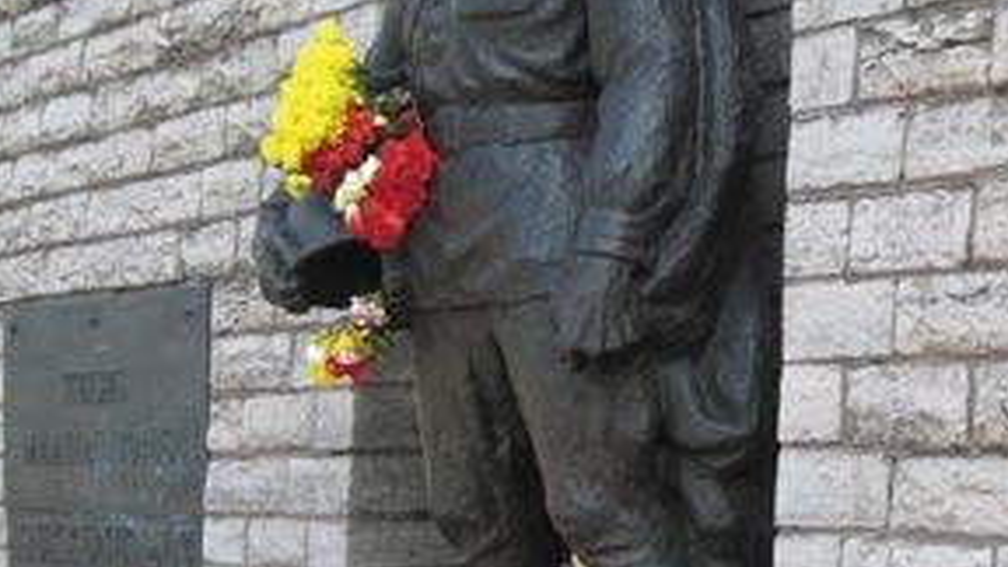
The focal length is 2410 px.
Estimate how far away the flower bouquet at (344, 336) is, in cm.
611.7
